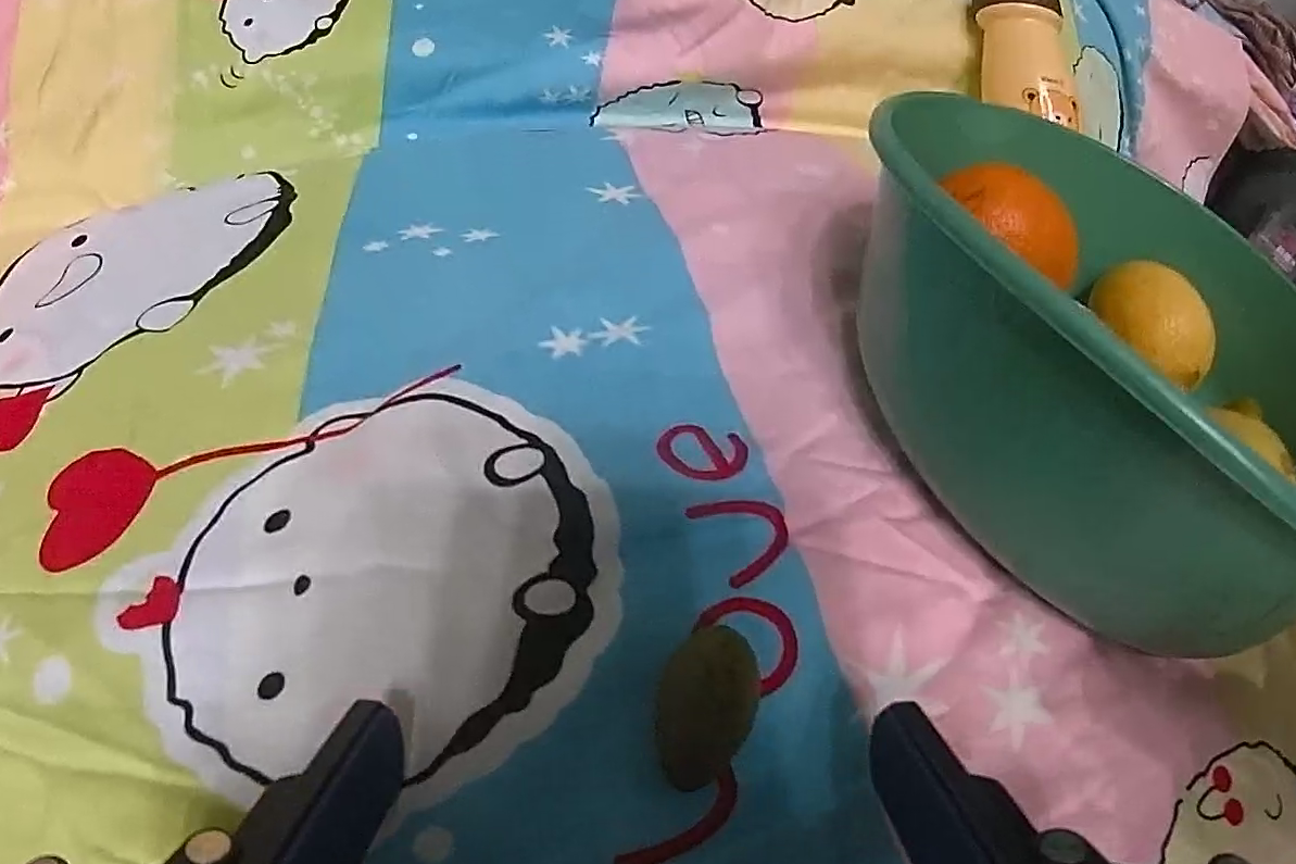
- Does the small dark-green oval fruit fit in 3.3 cm of space side to side?
- yes
- How far apart are the bowl seen at (1092, 480) and the bed cover seen at (350, 239) in real space, point to point? Answer in cm. Answer in a sentence.
- Measured point to point, the bowl seen at (1092, 480) and the bed cover seen at (350, 239) are 24.0 cm apart.
- How long is the small dark-green oval fruit in reality? Answer in cm. Answer in a sentence.
- The maximum extent of the small dark-green oval fruit is roughly 3.1 cm.
- Need depth of the bowl from the camera. Answer in cm. Answer in a sentence.
- From where the picture was taken, the bowl is about 10.9 cm away.
